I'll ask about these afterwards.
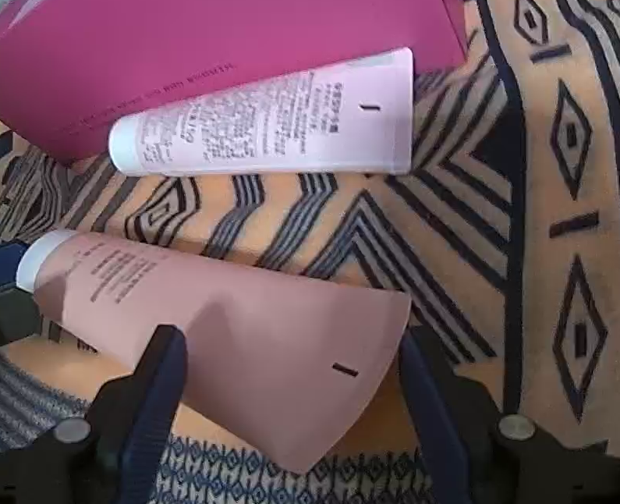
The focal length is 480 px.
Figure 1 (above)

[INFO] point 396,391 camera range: 12.8 cm.
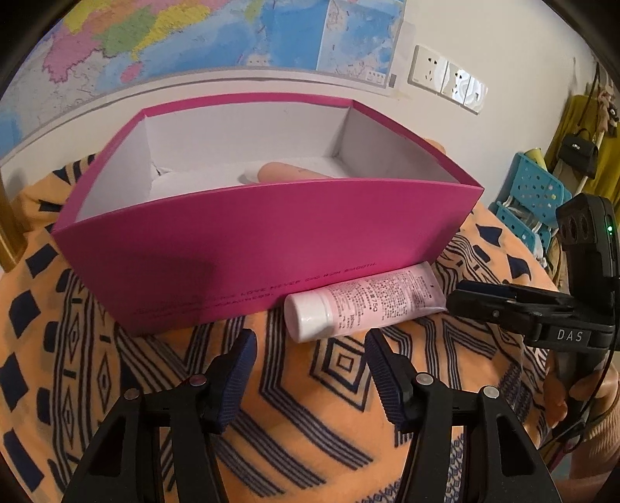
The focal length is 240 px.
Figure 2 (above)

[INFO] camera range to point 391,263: 18.8 cm.
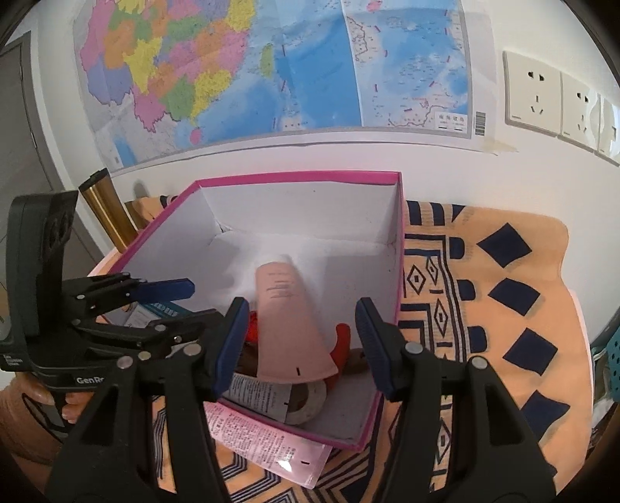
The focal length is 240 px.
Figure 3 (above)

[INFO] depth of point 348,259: 29.1 cm.
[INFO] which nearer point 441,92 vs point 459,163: Point 441,92.
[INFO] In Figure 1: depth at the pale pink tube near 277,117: 17.9 cm.
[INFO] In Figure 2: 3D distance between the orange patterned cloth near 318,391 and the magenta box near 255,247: 9.6 cm.
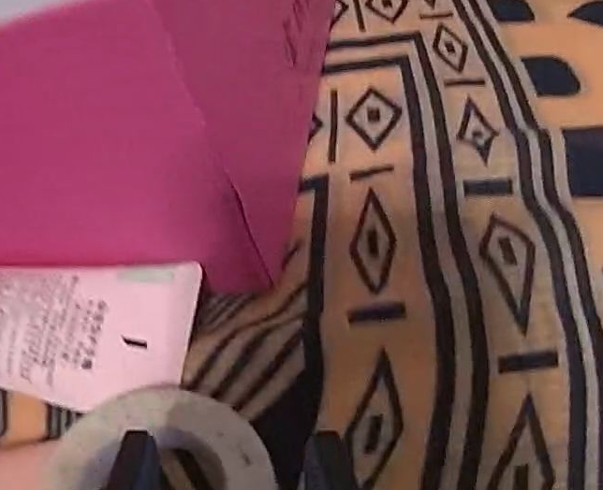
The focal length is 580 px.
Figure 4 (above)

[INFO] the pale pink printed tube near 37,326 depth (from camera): 16.2 cm.
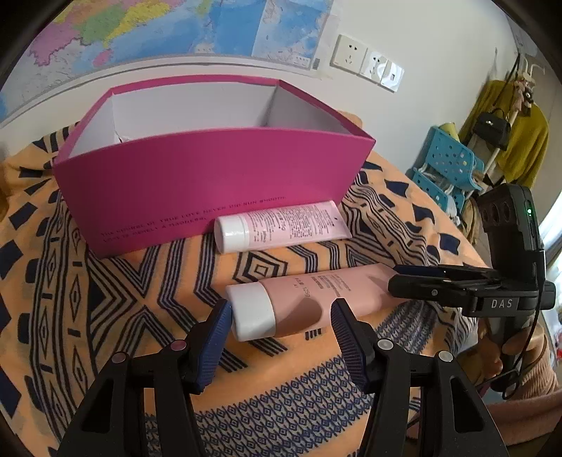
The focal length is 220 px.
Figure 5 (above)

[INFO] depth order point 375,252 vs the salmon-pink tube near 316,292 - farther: Point 375,252.
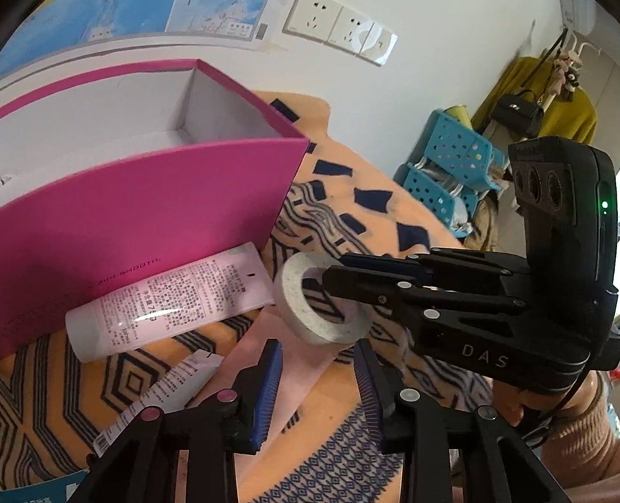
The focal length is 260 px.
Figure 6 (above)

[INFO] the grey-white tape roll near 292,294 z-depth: 13.0 cm.
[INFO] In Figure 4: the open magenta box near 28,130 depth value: 13.3 cm.
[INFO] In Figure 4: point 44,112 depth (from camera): 12.7 cm.
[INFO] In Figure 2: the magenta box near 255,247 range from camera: 11.7 cm.
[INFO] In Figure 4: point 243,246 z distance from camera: 16.1 cm.
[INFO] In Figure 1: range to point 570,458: 6.7 cm.
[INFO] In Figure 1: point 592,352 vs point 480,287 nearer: Point 592,352.
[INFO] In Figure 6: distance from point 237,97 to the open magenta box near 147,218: 14.7 cm.
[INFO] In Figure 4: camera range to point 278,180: 18.2 cm.
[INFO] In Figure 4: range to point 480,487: 12.3 cm.
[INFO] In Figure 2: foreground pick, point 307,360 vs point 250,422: Point 250,422.
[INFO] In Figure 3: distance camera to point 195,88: 28.8 cm.
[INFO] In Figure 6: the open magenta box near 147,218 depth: 11.7 cm.
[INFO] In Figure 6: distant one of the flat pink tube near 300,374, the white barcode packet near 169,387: The flat pink tube.
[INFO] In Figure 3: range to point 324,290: 26.8 cm.
